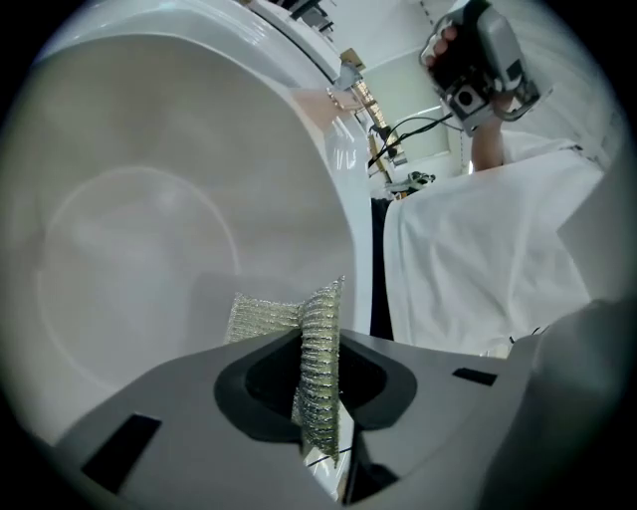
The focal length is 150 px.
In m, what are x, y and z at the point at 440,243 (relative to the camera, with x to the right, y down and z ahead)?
(0.222, -0.022, 0.220)

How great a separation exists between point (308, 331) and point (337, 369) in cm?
3.2

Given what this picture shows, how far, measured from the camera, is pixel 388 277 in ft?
0.77

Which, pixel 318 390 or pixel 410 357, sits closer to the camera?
pixel 410 357

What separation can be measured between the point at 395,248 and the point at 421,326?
0.453 feet

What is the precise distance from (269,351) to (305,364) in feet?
0.12

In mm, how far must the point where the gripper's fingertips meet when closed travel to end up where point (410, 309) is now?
177

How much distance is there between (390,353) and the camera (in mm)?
66

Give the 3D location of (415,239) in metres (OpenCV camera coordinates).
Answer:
(0.184, -0.030, 0.245)

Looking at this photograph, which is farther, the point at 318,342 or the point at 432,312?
the point at 432,312

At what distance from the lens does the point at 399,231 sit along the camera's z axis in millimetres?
262

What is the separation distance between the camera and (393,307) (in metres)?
0.22

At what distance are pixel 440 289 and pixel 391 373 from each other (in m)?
0.22

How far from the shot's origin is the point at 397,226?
0.882 ft

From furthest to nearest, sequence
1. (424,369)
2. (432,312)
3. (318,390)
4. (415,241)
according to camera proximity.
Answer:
(415,241) > (432,312) > (318,390) > (424,369)

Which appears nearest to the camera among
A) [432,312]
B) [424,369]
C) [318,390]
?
[424,369]

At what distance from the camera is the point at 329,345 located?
0.292ft

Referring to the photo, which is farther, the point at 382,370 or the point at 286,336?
the point at 286,336

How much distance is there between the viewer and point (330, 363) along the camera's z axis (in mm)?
85

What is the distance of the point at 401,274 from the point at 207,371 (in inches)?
10.49

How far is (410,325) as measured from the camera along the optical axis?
0.20 meters

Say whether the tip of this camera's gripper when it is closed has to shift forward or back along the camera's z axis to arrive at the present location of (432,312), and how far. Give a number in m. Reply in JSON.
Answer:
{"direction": "forward", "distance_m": 0.082}

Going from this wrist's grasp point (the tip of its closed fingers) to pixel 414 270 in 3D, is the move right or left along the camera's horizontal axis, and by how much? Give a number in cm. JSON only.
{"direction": "right", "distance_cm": 16.0}

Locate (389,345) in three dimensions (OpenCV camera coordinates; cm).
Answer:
(4.2, 5.1, 7.3)

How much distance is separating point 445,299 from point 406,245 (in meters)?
0.11

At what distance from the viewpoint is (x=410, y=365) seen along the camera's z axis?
0.05 meters

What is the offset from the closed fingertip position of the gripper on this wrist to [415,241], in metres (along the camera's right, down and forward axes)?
(0.175, -0.080, 0.133)
